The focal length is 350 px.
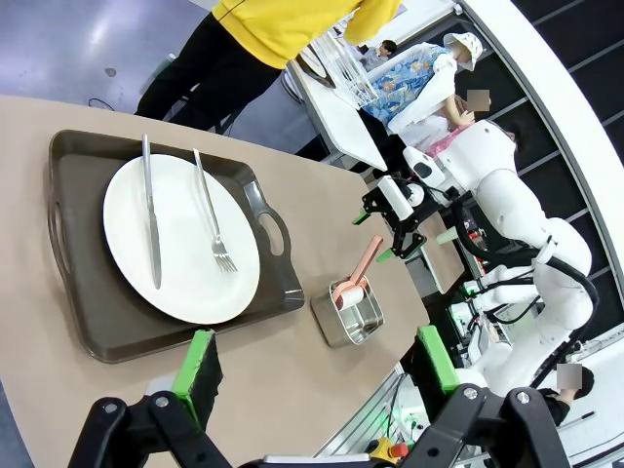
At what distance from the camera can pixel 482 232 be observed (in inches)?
157.11

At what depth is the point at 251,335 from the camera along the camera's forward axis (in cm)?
49.7

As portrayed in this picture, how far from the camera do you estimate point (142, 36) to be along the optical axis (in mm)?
1927

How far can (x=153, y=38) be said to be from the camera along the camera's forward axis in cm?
201.7

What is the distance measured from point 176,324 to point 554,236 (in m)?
0.593

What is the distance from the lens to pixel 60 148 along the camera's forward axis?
13.89 inches

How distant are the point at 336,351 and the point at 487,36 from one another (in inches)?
163.95

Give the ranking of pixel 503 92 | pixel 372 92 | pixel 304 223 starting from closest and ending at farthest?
pixel 304 223 → pixel 372 92 → pixel 503 92

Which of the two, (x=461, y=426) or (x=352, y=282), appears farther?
(x=352, y=282)

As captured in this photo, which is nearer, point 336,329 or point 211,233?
point 211,233

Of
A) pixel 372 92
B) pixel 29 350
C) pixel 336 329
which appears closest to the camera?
pixel 29 350

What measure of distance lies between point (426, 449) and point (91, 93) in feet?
6.347

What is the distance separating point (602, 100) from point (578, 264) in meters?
3.789

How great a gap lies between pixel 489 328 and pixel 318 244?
2.193 m

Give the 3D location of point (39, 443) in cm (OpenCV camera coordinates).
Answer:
(-24.4, 18.3, 21.1)

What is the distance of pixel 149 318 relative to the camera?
0.377 m

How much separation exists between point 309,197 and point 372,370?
42.7 centimetres

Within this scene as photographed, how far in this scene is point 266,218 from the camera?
66.9cm

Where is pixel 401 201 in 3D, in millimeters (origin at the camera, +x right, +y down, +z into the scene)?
(144, -61, 552)

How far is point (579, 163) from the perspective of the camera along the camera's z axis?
2.964 metres

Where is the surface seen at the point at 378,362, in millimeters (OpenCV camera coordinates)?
(152, 276, 756)

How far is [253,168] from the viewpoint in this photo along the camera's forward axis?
0.710 metres

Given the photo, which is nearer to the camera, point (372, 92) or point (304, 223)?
point (304, 223)
